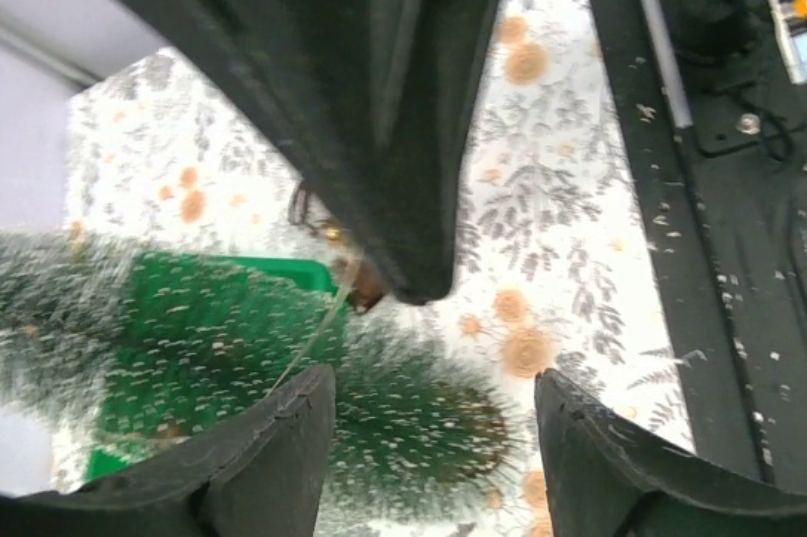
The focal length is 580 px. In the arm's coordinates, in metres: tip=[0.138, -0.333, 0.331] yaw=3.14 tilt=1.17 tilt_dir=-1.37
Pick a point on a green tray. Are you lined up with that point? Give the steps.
Green tray: at (304, 272)
Spot straight below the gripper: (618, 433)
Offset right in the picture: about -0.242 m
Offset up in the picture: about 0.136 m
Picture right, in the arm's axes = (cos(yaw), sin(yaw)) = (cos(3.14), sin(3.14)) = (-1.000, 0.002)
Picture up, in the arm's axes = (-sin(yaw), cos(yaw)) = (-0.002, -1.000)
Move = offset right * picture right + offset up * picture up = -0.242 * (-1.000, 0.002) + 0.136 * (-0.002, -1.000) = (0.242, -0.136) m
New position = tip + move = (0.138, -0.333) + (0.242, -0.136) = (0.380, -0.469) m
Distance to move = sqrt(0.242^2 + (-0.136)^2) = 0.278 m
Lined up (within 0.02 m)? 0.278 >= 0.02, so no
